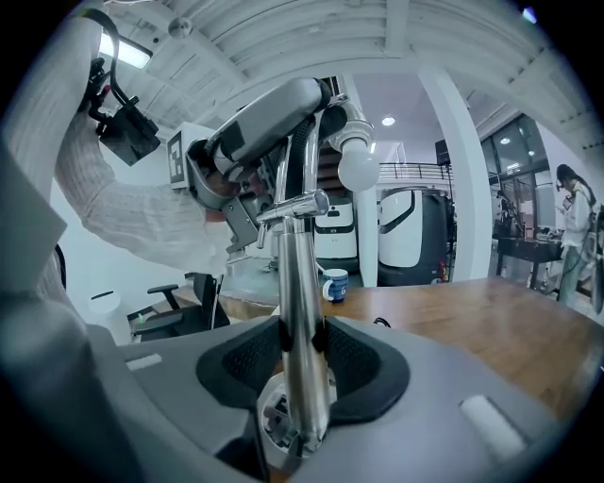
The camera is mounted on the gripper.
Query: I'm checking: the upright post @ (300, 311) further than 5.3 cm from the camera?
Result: yes
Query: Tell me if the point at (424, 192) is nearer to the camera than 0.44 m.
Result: no
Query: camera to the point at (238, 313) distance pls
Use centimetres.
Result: The depth is 145.2 cm.
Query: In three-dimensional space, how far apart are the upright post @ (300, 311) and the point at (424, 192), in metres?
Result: Around 1.622 m, point to point.
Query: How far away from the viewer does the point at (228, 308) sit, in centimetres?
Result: 151.7 cm or so.
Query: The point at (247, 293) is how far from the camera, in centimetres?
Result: 156.2 cm, roughly.
